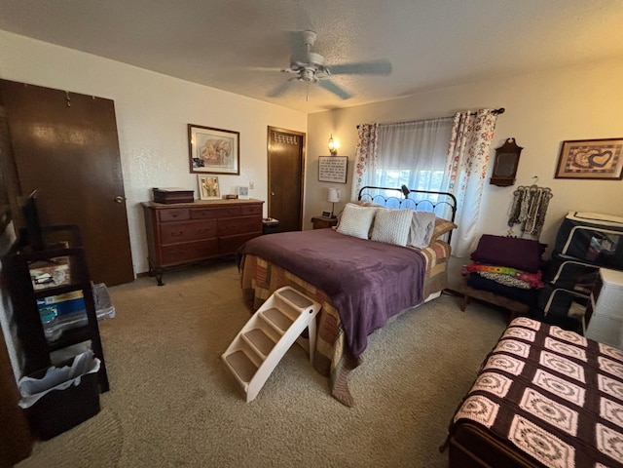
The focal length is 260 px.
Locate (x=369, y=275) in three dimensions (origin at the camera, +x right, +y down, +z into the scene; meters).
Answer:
(0.42, 0.30, 1.86)

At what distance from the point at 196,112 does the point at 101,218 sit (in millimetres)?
1715

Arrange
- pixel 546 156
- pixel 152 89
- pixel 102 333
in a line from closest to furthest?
pixel 102 333 → pixel 546 156 → pixel 152 89

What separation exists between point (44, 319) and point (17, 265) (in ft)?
1.25

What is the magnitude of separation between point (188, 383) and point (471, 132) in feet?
11.8

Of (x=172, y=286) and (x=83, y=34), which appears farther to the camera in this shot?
(x=172, y=286)

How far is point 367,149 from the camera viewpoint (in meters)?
3.82

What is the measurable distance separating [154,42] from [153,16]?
48 centimetres

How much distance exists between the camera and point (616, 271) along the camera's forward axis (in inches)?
76.0

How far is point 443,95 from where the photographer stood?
3.08m

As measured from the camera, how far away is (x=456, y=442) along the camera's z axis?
100 cm

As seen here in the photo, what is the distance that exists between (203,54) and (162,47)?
13.8 inches

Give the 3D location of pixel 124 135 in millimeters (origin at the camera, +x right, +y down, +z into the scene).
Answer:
(-2109, -1112, 2879)

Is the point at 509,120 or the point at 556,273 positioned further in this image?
the point at 509,120

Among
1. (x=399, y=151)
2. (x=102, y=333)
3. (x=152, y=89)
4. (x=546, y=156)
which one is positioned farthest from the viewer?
(x=399, y=151)

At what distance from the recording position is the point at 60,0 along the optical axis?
1689 millimetres

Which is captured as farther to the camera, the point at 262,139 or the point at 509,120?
the point at 262,139

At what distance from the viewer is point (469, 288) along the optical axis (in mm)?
2695

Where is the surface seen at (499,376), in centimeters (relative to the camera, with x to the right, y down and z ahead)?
(87, 66, 118)

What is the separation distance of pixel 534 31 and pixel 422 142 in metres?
1.51

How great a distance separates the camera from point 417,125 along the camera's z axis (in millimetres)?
3301

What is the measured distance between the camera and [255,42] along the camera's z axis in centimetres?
212

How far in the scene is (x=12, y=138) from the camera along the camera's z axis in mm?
2244
